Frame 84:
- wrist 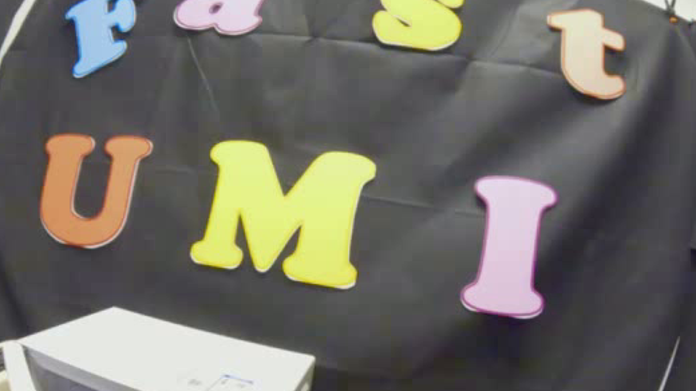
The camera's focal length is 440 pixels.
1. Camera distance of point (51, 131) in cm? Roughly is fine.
93 cm
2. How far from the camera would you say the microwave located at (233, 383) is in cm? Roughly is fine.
51 cm
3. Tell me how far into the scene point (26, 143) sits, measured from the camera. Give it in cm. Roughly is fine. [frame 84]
94 cm
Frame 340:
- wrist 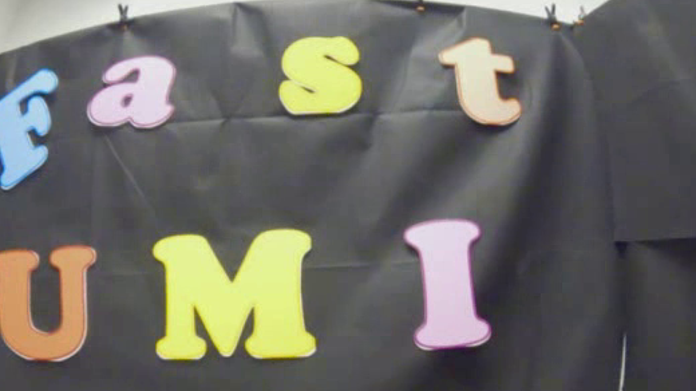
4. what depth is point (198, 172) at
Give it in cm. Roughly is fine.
94 cm
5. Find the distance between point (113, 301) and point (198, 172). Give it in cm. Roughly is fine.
38 cm
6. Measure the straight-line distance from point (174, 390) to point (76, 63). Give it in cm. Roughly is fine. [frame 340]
101 cm
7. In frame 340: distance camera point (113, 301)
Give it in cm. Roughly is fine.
82 cm
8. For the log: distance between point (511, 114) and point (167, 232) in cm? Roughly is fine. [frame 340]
87 cm
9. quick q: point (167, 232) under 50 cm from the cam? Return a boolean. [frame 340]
false
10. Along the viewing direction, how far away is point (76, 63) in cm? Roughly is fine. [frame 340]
97 cm
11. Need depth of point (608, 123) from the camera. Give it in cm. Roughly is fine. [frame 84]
80 cm
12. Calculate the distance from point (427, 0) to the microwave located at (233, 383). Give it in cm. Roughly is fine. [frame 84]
97 cm
